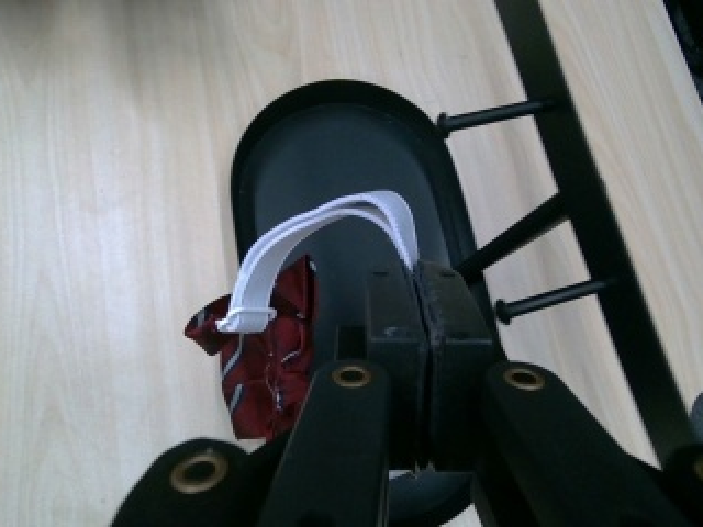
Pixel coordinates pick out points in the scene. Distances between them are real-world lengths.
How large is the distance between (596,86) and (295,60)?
10.01 inches

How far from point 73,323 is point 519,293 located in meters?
0.307

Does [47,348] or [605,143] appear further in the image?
[605,143]

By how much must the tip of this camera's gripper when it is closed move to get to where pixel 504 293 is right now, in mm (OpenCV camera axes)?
(101, 15, 236)

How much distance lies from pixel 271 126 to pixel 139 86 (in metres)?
0.102

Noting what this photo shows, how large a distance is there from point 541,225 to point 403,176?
0.166 meters

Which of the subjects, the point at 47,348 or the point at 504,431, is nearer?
the point at 504,431

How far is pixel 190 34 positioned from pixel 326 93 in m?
0.120

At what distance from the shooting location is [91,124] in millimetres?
344

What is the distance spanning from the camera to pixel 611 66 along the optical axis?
0.407 meters

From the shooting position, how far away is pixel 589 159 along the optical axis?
6.00 inches

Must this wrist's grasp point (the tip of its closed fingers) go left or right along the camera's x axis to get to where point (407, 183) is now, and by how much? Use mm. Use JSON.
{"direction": "right", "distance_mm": 31}

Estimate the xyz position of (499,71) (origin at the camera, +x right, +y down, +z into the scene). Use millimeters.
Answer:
(123, -159, 392)

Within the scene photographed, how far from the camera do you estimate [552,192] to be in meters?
0.372

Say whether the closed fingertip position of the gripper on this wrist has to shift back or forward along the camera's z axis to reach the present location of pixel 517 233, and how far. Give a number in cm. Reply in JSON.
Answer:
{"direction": "forward", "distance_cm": 11.2}

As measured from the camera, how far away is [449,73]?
38.6cm

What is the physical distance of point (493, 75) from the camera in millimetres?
390

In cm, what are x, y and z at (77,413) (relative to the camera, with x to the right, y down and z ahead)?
(-17.0, 9.4, 30.0)

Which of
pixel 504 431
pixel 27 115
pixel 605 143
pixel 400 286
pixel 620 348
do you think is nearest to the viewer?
pixel 504 431

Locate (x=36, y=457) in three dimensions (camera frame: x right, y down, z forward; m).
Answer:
(-0.191, 0.118, 0.292)

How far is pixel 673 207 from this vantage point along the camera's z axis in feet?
1.251

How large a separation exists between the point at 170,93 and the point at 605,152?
0.346m

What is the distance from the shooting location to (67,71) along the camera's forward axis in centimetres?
35.2

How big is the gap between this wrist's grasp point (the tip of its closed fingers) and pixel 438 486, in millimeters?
239

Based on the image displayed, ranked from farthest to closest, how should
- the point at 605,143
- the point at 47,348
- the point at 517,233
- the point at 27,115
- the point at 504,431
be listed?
1. the point at 605,143
2. the point at 27,115
3. the point at 47,348
4. the point at 517,233
5. the point at 504,431

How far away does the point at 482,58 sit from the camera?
39.3cm

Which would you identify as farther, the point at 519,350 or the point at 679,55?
the point at 679,55
